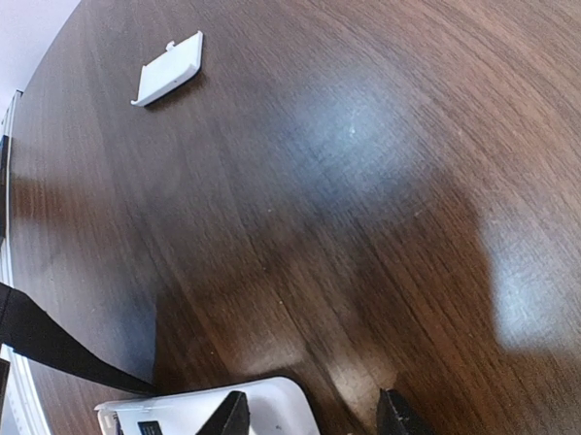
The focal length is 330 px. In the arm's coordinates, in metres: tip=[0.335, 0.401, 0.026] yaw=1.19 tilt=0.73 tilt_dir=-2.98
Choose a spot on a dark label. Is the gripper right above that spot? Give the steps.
Dark label: pixel (151, 429)
Going straight down, the gripper lands at: (328, 396)
Error right in the image ~ -0.075 m
Error up in the image ~ -0.026 m
Image right, in the arm's axes = (cos(yaw), sin(yaw)) = (cos(1.19), sin(1.19)) = (0.372, 0.928)
Image up, in the arm's axes = (-sin(yaw), cos(yaw)) = (-0.928, 0.372)
Move = error right * image right + error up * image up = -0.075 * (0.372, 0.928) + (-0.026) * (-0.928, 0.372) = (-0.004, -0.079) m
Target = tip + move = (0.335, 0.401) + (-0.004, -0.079) = (0.331, 0.322) m
Length of the move = sqrt((-0.004)**2 + (-0.079)**2) = 0.079 m
Lined up (within 0.02 m)? 0.079 >= 0.02, so no
